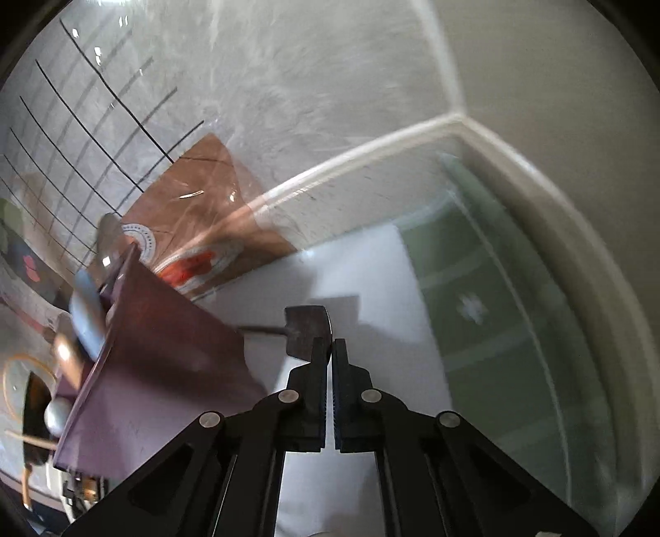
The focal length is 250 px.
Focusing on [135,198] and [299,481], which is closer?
[299,481]

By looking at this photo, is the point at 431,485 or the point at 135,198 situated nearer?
the point at 431,485

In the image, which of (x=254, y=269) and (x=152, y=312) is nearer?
(x=152, y=312)

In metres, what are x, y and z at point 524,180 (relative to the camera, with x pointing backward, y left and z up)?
(-0.081, -0.087, 0.045)

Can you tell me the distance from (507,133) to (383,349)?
0.438ft

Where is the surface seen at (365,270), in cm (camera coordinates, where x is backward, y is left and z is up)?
(-16.0, -2.3, 0.7)

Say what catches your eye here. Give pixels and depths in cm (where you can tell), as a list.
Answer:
- holder (165, 372): 9.2 cm
- turner (307, 329)

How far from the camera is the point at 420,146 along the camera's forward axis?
12.6cm

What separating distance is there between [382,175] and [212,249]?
13.1 cm

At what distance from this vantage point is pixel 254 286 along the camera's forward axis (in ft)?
0.65

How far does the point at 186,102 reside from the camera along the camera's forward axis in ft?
0.33

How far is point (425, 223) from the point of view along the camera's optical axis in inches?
6.18

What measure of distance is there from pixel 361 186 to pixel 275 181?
54mm

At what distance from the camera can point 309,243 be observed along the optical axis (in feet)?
0.58

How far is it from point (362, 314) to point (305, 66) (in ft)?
0.47

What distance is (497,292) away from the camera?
0.360 ft

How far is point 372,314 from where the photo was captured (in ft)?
0.47

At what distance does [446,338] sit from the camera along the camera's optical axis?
4.54 inches
